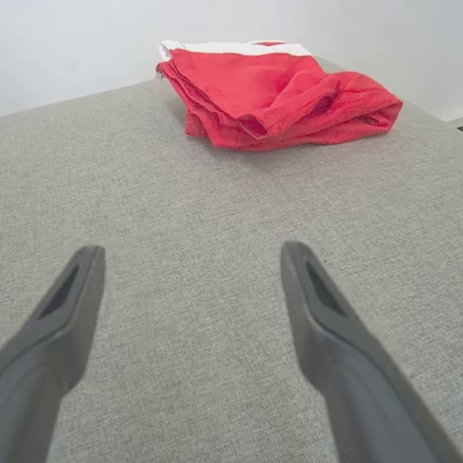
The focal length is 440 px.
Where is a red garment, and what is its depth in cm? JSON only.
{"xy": [322, 111], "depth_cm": 31.8}
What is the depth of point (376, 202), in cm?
28.4
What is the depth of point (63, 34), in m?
0.595
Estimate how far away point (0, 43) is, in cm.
57.9
